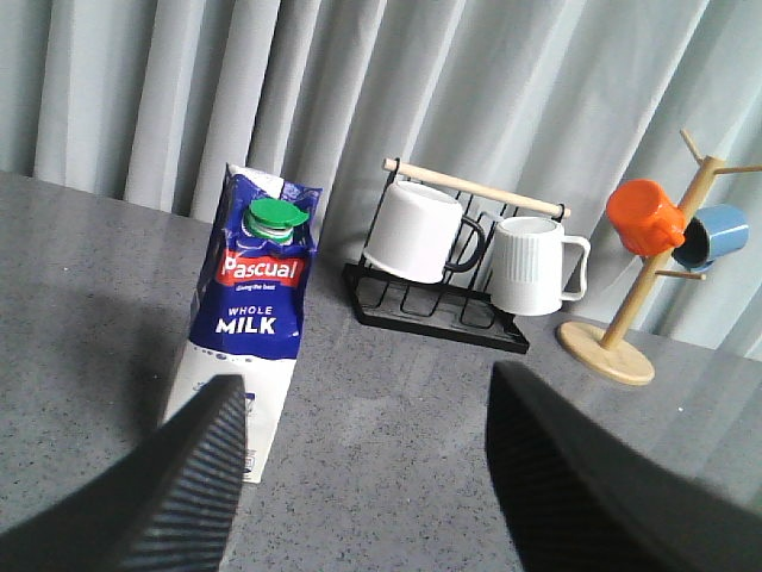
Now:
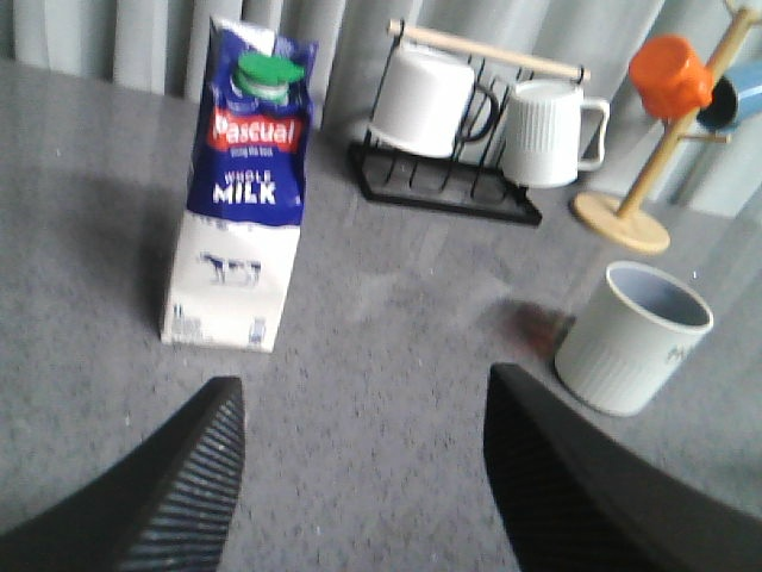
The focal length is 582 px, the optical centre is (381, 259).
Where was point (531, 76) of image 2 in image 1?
[515, 212]
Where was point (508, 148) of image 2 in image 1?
[495, 277]
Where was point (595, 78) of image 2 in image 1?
[576, 212]
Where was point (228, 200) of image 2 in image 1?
[229, 331]
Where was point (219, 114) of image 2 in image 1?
[229, 255]
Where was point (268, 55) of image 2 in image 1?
[276, 199]
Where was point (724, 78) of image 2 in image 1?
[695, 219]
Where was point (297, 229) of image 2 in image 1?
[293, 361]
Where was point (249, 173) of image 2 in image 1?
[252, 308]
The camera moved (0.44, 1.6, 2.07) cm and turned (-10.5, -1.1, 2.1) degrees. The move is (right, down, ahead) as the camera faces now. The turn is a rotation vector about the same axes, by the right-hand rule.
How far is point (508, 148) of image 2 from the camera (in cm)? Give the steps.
Same point in image 1: (495, 277)
Lens distortion: small
Corrected for the turn = (495, 277) rotated by (10.5, 1.1, -2.1) degrees = (507, 165)
Parallax in y = 165 − 148 = 17 px
Pixels from centre = 165 − 259 = -94 px
Depth = (focal length × move down − pixels from centre × move ahead) ÷ parallax = (582 × 1.6 − (-94) × 2.07) ÷ 17 = (931.2 − (-194.58)) ÷ 17 = 1125.78 ÷ 17 = 66.2 cm
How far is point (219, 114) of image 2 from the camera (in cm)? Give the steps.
Same point in image 1: (229, 255)
Lens distortion: small
Corrected for the turn = (229, 255) rotated by (10.5, 1.1, -2.1) degrees = (236, 153)
Parallax in y = 153 − 114 = 39 px
Pixels from centre = 153 − 259 = -106 px
Depth = (focal length × move down − pixels from centre × move ahead) ÷ parallax = (582 × 1.6 − (-106) × 2.07) ÷ 39 = (931.2 − (-219.42)) ÷ 39 = 1150.62 ÷ 39 = 29.5 cm
